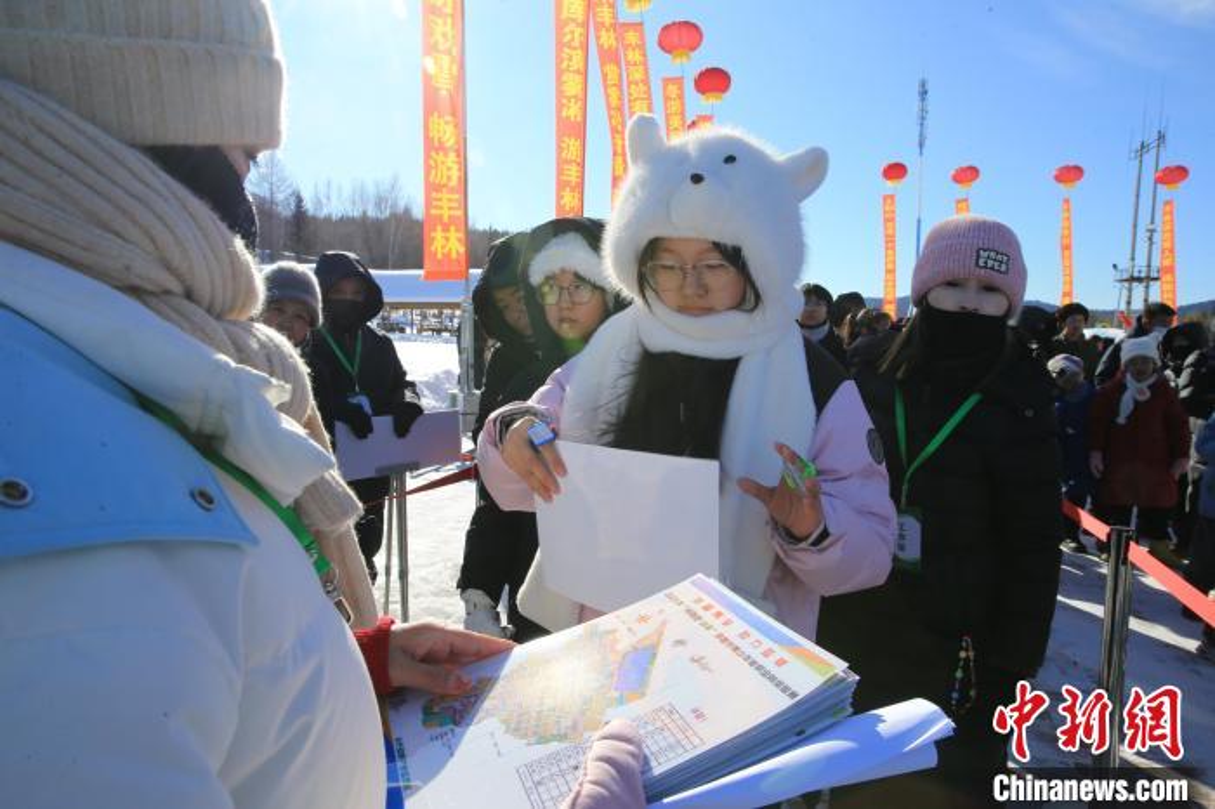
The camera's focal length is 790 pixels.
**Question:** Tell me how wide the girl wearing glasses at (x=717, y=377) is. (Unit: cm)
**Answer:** Around 53.0 cm, I'd say.

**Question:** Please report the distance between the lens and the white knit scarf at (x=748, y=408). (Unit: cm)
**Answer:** About 114.4 cm from the camera.

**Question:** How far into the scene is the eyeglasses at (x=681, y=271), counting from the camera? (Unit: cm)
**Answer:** That's 120.8 cm.

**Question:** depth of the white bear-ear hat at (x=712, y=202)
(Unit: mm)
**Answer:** Looks like 1146 mm.

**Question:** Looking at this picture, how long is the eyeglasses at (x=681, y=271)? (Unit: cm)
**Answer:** It's 13.9 cm long.

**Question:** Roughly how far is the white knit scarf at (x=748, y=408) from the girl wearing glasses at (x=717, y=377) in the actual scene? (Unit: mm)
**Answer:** Roughly 81 mm.

